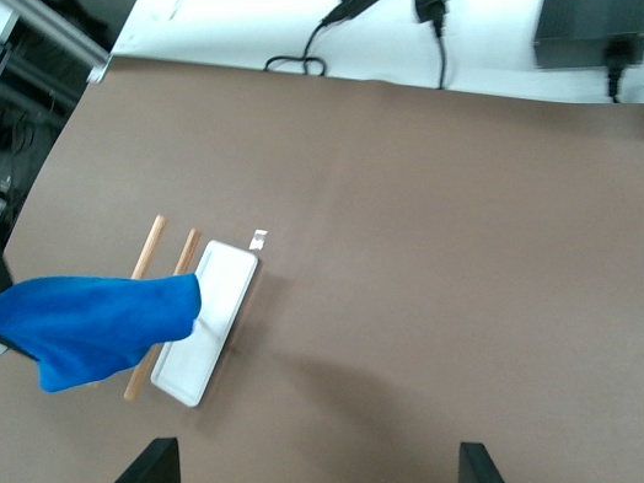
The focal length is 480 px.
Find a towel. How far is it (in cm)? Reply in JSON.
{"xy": [87, 328], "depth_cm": 41.2}
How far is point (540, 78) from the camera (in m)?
0.59
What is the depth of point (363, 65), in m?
0.73
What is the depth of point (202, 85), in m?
0.90
